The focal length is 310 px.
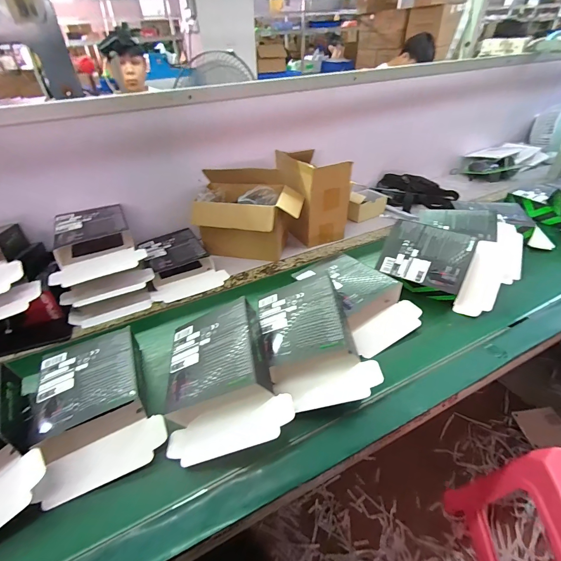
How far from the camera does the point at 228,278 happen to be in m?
0.811

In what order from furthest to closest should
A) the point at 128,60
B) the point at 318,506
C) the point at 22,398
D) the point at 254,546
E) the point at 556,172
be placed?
the point at 128,60 > the point at 556,172 > the point at 318,506 > the point at 254,546 > the point at 22,398

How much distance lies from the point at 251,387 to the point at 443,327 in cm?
44.3

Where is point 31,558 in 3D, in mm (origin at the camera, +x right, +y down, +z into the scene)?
(-311, 347, 351)

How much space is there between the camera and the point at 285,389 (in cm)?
52.1

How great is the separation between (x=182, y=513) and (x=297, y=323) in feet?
1.084

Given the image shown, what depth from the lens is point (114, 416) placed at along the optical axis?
1.551 ft

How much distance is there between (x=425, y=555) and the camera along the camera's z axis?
94.6cm

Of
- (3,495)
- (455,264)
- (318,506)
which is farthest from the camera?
(318,506)

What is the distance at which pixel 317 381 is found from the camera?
52.0cm

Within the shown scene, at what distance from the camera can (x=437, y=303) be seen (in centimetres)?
73.2

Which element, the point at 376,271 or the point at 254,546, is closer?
the point at 376,271

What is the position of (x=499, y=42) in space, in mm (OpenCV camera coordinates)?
(936, -1021, 1437)

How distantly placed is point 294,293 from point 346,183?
421 mm

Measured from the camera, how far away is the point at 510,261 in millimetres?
779

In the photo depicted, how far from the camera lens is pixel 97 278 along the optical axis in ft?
2.192

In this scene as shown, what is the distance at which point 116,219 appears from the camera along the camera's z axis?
0.721 m

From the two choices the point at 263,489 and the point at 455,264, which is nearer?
the point at 263,489

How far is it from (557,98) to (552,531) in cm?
166.9

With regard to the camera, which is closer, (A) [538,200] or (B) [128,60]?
(A) [538,200]

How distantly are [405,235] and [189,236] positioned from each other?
586 millimetres

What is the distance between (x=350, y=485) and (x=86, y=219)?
1199 mm

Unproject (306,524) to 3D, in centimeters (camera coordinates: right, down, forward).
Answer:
(8.6, 82.8, 101.1)
